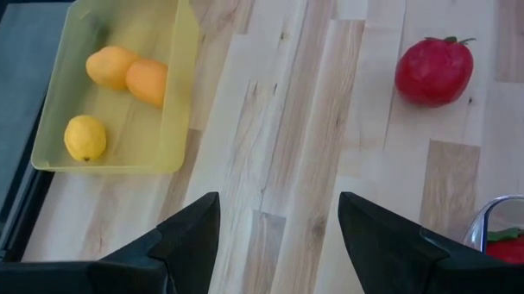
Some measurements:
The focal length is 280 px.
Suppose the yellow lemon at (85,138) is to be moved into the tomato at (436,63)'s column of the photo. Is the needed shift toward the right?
yes
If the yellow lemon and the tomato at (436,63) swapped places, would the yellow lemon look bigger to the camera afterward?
yes
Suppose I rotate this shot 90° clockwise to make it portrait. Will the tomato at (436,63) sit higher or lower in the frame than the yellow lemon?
lower
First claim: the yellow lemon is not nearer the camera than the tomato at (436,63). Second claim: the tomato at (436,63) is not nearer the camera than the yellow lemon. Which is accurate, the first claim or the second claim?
the first claim
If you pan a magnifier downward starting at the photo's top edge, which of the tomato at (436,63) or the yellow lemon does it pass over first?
the tomato
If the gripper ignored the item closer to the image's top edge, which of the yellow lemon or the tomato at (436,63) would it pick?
the yellow lemon
